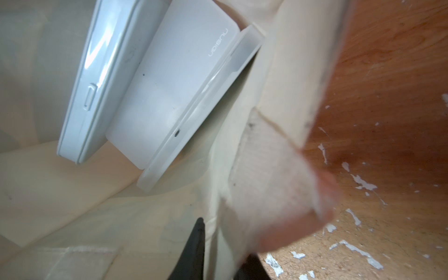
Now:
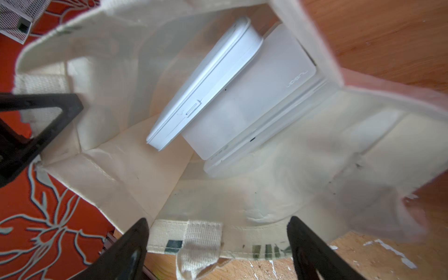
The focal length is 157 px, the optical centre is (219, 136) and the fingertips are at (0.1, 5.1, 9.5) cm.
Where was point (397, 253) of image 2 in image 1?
[362, 253]
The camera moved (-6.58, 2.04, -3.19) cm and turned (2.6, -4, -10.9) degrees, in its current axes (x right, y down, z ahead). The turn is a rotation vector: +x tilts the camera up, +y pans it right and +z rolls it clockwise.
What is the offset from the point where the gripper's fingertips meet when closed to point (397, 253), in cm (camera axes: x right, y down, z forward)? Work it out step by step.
Same point in image 1: (362, 253)
Lens distortion: small
Corrected for the turn = (362, 253) rotated by (-2.6, 4, 10.9) degrees = (361, 302)
Parallax in y = 302 - 253 = 49 px
Pixels from centre = 302 - 136 = 166 px
Depth = (focal length * move down - pixels from centre * move ahead) / parallax = (157 * 2.04 - 166 * (-3.19)) / 49 = (320.28 - (-529.54)) / 49 = 849.82 / 49 = 17.3 cm
Right of the camera ≈ 19.7 cm
Down from the camera ≈ 12.0 cm
From the fingertips = (right, down, depth) - fingertips = (19.7, 12.0, 17.3) - (0.1, 5.1, 9.5) = (19.6, 6.9, 7.8) cm
Between the fingers? no
